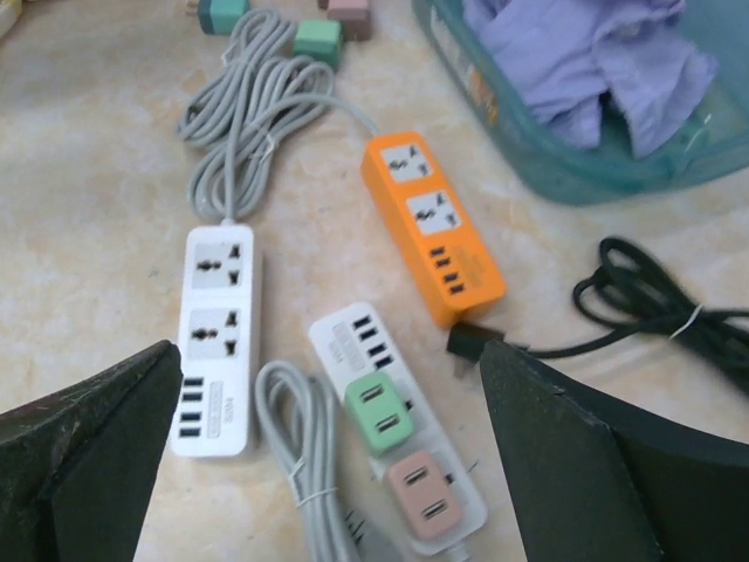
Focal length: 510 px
Horizontally in the photo, is the path from the green square plug at (x=373, y=403) to the white USB socket block at (x=211, y=430) to the right or to the left?
left

The white USB socket block at (x=211, y=430) stays where it is. Does the orange socket strip at (x=435, y=234) need to be moved left or right to reach it?
left

which way does the orange socket strip at (x=435, y=234) move in the image to get to the white USB socket block at (x=211, y=430), up or down?
down

Answer down or up: on screen, which way is the orange socket strip at (x=435, y=234) from the green square plug at (x=373, y=403)?
up

